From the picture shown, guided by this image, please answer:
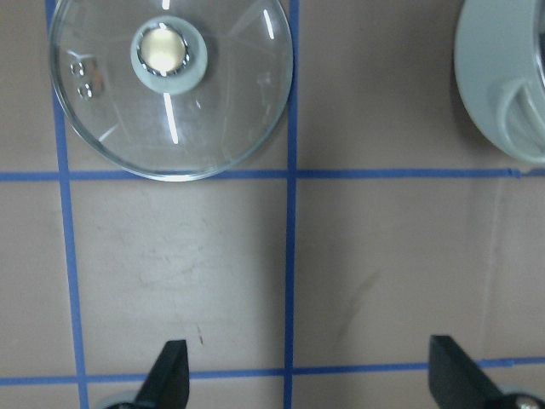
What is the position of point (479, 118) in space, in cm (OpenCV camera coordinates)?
(18.0, -7.6, 34.9)

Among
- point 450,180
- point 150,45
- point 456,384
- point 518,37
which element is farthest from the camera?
point 450,180

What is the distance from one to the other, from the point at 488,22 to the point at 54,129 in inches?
16.26

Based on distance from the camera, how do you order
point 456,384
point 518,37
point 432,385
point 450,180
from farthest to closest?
point 450,180, point 518,37, point 432,385, point 456,384

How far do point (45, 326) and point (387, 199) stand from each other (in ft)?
1.327

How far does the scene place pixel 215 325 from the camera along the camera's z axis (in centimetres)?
45.0

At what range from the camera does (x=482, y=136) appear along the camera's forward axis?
0.431 m

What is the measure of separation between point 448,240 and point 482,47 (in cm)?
21.2

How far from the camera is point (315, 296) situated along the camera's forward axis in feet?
1.481

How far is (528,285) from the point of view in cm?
46.8

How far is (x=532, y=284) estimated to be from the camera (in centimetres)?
46.8

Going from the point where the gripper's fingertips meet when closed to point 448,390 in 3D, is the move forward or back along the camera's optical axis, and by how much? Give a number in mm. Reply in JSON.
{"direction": "back", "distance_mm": 32}

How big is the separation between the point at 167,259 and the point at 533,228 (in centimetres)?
42.0

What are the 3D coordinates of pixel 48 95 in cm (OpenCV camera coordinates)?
(-22.8, -10.8, 39.4)

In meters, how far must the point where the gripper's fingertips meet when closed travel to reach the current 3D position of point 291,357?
0.327

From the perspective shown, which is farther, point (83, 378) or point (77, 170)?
point (83, 378)

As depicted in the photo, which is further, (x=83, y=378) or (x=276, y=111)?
(x=83, y=378)

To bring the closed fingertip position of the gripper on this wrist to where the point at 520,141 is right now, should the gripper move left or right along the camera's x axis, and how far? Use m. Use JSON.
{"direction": "right", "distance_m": 0.191}

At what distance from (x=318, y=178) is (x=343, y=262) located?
10.0cm

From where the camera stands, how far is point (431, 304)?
464 millimetres

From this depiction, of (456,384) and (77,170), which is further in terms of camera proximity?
(77,170)

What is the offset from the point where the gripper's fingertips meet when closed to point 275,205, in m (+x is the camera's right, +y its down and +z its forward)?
(-0.013, -0.056, 0.269)

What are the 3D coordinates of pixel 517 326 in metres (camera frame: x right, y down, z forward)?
(0.293, 0.150, 0.477)

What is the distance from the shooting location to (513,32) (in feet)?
0.985

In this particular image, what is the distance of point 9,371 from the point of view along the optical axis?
443mm

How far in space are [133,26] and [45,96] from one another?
0.369 ft

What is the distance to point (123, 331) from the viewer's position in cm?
44.3
